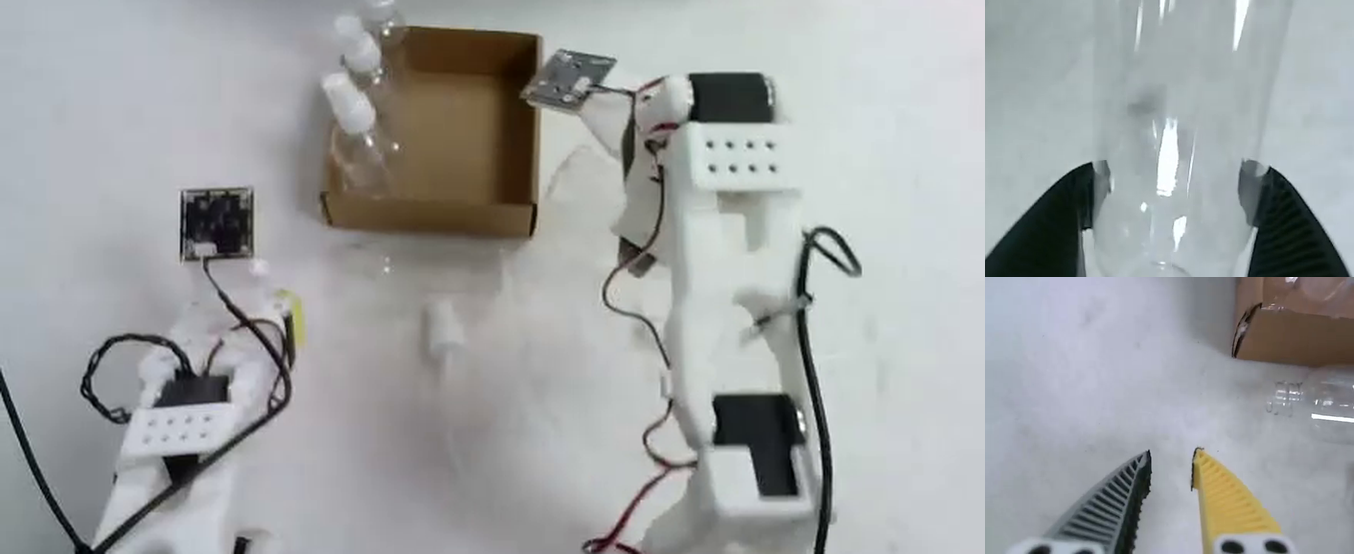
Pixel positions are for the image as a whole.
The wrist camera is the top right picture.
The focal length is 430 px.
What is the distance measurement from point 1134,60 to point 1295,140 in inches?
3.99

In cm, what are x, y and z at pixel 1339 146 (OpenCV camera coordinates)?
(9.0, 0.4, 22.8)

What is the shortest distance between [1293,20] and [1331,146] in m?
0.07

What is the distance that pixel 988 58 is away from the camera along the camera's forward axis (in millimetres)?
205

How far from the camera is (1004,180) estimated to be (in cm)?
23.6

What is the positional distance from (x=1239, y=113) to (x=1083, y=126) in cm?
8.2

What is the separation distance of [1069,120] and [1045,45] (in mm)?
40

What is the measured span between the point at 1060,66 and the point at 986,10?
0.129ft

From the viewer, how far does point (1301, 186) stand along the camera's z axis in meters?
0.24

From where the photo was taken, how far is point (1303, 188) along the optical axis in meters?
0.24

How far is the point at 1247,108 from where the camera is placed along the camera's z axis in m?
0.19

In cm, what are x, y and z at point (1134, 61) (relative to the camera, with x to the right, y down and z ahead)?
(-1.4, -3.1, 17.5)

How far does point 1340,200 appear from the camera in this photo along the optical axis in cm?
24.3

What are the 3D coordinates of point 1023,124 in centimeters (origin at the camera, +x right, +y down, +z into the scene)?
(-7.4, -0.7, 22.1)

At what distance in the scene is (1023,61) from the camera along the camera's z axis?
0.21m

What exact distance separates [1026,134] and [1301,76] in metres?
0.14

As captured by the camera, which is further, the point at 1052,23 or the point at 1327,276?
the point at 1052,23

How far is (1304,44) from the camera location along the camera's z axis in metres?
0.20

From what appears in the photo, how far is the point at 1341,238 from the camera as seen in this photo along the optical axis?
0.26 m

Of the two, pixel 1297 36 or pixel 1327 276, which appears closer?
pixel 1327 276
